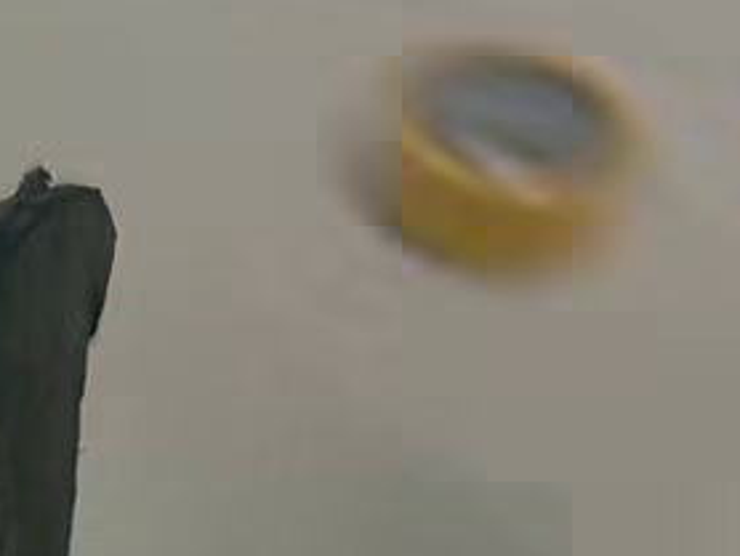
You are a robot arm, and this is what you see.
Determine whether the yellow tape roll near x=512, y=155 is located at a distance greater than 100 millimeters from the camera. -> Yes.
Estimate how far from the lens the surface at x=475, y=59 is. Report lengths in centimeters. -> 22.5 centimeters.
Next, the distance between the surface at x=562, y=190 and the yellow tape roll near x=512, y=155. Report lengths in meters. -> 0.013 meters.
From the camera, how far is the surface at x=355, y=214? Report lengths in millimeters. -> 212 millimeters.
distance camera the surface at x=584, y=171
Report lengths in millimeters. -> 198 millimeters.
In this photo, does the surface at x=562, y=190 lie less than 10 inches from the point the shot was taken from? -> Yes.
